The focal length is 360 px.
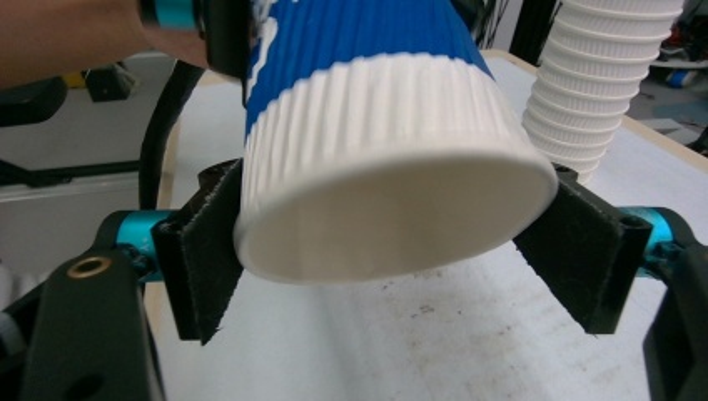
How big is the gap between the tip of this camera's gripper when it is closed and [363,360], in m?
0.126

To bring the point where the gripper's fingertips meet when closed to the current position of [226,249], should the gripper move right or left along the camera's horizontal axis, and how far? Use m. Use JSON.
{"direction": "left", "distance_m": 0.039}

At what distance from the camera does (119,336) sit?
0.050m

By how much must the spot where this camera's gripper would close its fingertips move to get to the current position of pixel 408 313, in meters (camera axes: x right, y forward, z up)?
(0.026, 0.118, -0.065)

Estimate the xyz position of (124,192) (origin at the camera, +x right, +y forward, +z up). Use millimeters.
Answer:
(-856, 1348, 26)

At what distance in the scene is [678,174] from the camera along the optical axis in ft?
1.184

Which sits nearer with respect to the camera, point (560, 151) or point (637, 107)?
point (560, 151)

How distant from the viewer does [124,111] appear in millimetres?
1807

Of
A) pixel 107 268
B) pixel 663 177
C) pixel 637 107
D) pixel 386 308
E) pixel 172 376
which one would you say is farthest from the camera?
pixel 637 107

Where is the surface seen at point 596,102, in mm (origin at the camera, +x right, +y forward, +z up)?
(193, 286, 77)

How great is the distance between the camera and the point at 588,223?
3.08 inches

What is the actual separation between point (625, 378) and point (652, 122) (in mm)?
1811

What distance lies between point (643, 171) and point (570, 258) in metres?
0.371

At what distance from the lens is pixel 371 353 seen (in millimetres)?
209

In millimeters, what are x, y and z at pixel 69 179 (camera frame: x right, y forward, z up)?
(-1101, 1395, 79)

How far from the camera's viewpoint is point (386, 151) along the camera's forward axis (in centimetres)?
6.2

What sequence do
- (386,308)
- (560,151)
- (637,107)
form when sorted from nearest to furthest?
(386,308) → (560,151) → (637,107)

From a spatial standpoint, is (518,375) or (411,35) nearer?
(411,35)

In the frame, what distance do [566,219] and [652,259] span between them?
1.8 centimetres

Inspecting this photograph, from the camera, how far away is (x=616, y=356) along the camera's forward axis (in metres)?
0.212

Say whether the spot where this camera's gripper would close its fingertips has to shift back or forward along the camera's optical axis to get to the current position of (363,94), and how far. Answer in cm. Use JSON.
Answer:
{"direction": "back", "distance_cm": 4.6}

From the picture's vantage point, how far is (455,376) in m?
0.200

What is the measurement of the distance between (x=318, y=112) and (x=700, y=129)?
2.443 metres

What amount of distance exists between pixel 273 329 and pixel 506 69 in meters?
0.542

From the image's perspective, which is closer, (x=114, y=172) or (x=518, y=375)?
(x=518, y=375)

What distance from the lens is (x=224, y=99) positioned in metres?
0.458
